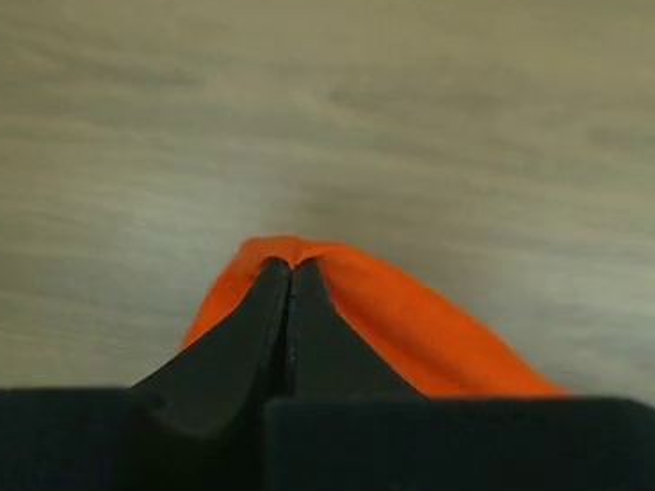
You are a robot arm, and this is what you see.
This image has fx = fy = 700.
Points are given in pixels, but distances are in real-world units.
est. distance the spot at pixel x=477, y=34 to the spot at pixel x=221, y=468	29.9 cm
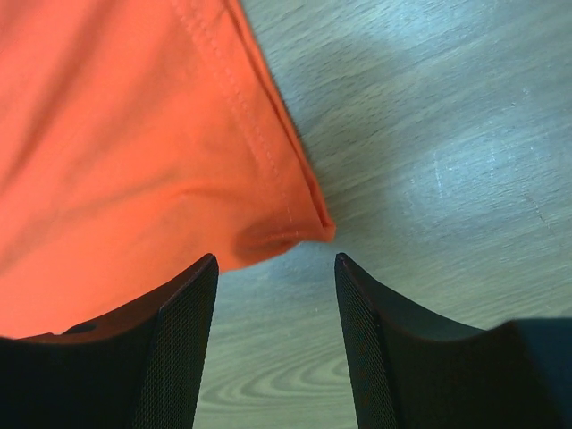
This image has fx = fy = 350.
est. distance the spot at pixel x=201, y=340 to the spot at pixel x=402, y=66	12.6 cm
